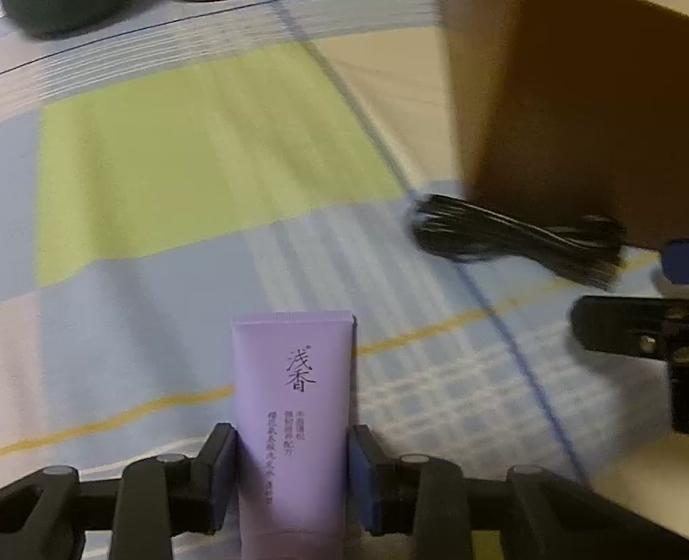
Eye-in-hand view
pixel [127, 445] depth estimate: 15.9 centimeters
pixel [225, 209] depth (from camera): 22.3 centimeters
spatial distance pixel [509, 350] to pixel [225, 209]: 13.4 centimeters
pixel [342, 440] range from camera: 14.5 centimeters
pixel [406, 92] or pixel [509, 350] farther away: pixel [406, 92]
